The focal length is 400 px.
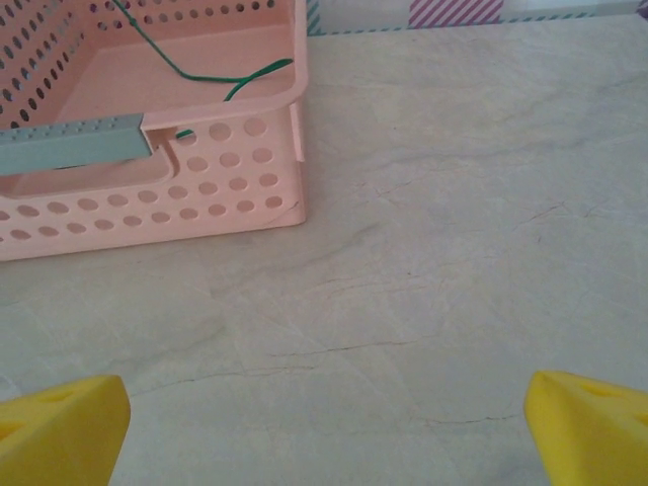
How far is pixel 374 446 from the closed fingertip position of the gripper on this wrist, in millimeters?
70

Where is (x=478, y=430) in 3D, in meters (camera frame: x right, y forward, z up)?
(0.060, 0.148, -0.070)

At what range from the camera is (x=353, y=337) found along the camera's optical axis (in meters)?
0.176

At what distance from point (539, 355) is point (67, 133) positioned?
0.207 metres

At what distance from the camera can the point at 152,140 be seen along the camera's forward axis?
154mm

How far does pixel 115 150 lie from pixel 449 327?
15.6 centimetres

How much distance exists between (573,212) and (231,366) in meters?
0.192

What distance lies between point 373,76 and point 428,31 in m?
0.093

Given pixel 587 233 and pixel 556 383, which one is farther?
pixel 587 233

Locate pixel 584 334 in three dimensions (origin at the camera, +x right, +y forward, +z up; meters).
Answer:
(0.113, 0.168, -0.038)

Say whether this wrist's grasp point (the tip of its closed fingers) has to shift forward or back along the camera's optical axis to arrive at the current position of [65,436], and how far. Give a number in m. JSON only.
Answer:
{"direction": "back", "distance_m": 0.020}

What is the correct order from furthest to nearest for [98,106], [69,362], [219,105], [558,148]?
[98,106], [558,148], [69,362], [219,105]

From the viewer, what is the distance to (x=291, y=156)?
178 millimetres

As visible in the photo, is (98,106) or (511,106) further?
(98,106)

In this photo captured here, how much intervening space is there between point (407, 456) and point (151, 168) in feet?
0.731

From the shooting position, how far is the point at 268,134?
6.48 inches

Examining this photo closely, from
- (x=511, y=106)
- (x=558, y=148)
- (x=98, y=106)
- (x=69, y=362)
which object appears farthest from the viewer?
(x=98, y=106)

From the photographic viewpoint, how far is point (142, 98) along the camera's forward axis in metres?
0.318

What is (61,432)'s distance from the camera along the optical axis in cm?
7.2

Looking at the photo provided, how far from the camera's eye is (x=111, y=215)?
0.197m

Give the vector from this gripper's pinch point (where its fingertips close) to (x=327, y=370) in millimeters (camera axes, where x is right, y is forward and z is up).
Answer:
(2, 75, -18)

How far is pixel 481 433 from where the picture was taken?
5.79 inches

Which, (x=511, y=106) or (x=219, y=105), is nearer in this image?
(x=219, y=105)

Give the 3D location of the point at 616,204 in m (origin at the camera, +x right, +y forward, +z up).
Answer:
(0.160, 0.212, 0.022)

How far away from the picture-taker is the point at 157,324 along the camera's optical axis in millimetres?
189

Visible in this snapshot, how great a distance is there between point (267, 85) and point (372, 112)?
89 millimetres

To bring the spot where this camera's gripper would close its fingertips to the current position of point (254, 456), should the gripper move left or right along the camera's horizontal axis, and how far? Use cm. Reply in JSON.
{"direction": "left", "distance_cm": 2.6}
